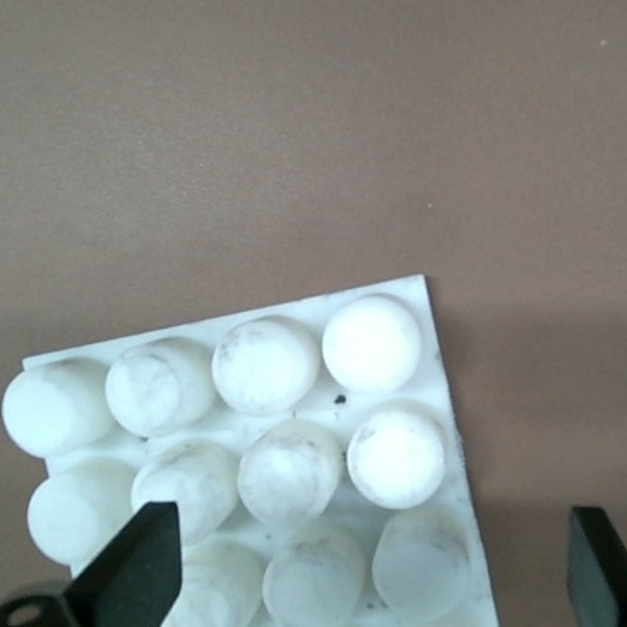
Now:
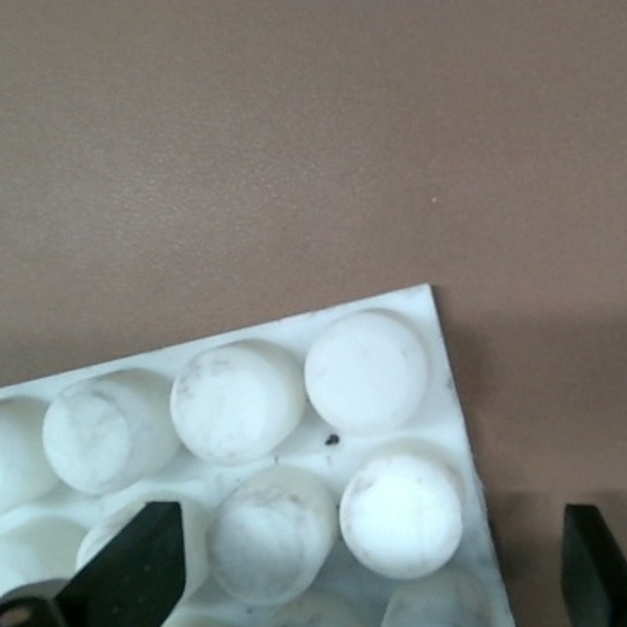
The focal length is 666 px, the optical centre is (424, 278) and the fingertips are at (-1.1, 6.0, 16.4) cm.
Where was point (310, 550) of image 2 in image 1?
[323, 484]
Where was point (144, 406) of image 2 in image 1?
[190, 367]
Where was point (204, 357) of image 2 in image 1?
[241, 328]
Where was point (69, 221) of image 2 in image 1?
[122, 212]
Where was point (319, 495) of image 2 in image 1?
[329, 443]
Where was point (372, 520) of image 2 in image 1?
[372, 461]
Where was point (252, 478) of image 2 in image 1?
[276, 428]
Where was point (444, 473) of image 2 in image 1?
[431, 427]
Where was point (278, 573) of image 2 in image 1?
[297, 501]
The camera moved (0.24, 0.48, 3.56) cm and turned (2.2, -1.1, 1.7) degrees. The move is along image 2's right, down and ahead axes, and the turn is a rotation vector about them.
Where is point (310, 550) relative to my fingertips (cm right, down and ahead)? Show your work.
In image 1: (323, 484)
Lens distortion: small
Without the rotation = (323, 484) rotated by (-2.2, 1.1, -1.7) degrees = (341, 515)
Shift in y = 515 - 550 = -35 px
Pixels from centre = 515 - 278 = 237 px
Depth = (focal length * move down - pixels from centre * move ahead) / shift = (666 * 0.48 - 237 * 3.56) / (-35) = (319.68 - 843.72) / (-35) = -524.04 / (-35) = 15.0 cm
Right of the camera = (x - centre x) * depth / focal length = (310 - 424) * 15.0 / 666 = -2.6 cm
Down from the camera = (y - centre y) * depth / focal length = (550 - 278) * 15.0 / 666 = 6.1 cm
From the fingertips = (right, down, depth) - fingertips = (-2.6, 6.1, 15.0) - (-1.1, 6.0, 16.4) = (-1.5, 0.1, -1.4) cm
Between the fingers? yes
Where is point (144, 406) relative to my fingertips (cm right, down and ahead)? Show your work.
In image 1: (190, 367)
Lens distortion: small
Without the rotation = (190, 367) rotated by (-2.2, 1.1, -1.7) degrees = (206, 399)
Shift in x = 206 - 144 = 62 px
Pixels from centre = 206 - 424 = -218 px
Depth = (focal length * move right - pixels from centre * move ahead) / shift = (666 * 0.24 - (-218) * 3.56) / 62 = (159.84 - (-776.08)) / 62 = 935.92 / 62 = 15.1 cm
Right of the camera = (x - centre x) * depth / focal length = (144 - 424) * 15.1 / 666 = -6.3 cm
Down from the camera = (y - centre y) * depth / focal length = (406 - 278) * 15.1 / 666 = 2.9 cm
From the fingertips = (right, down, depth) - fingertips = (-6.3, 2.9, 15.1) - (-1.1, 6.0, 16.4) = (-5.2, -3.1, -1.3) cm
Between the fingers? no
